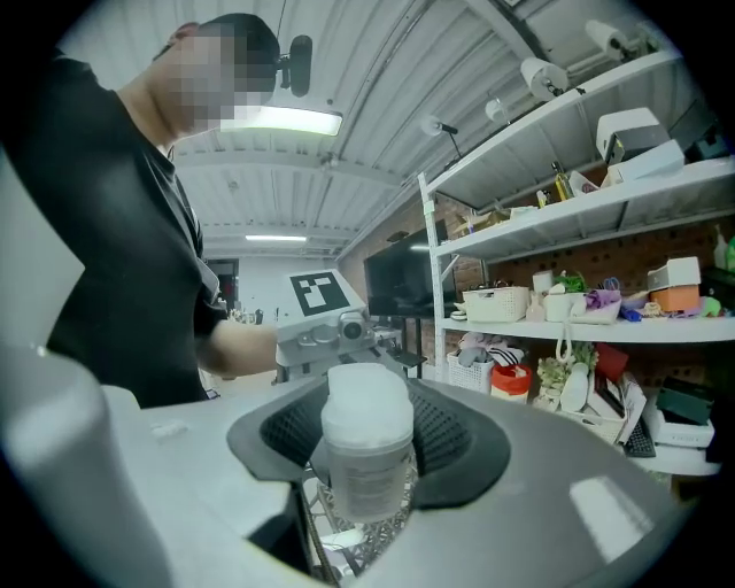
Query: Guess how far pixel (445,155) is from the lens. Report lengths in m. Tell me briefly.
Result: 1.38 meters or so.
Query: How far is pixel (380,300) from me, looking through this camera, in m? Tell me briefly.
Result: Roughly 1.82 meters.
Query: What's the distance from my viewpoint to pixel (480,327), in m? Tell me briefly.
Result: 0.70 meters or so.
Query: Going by depth from the camera, is pixel (425,145) the nearer one relative to pixel (230,201)?
Result: Yep.
Query: Verify: pixel (459,217) has smaller depth from the camera than pixel (379,322).
Result: Yep.
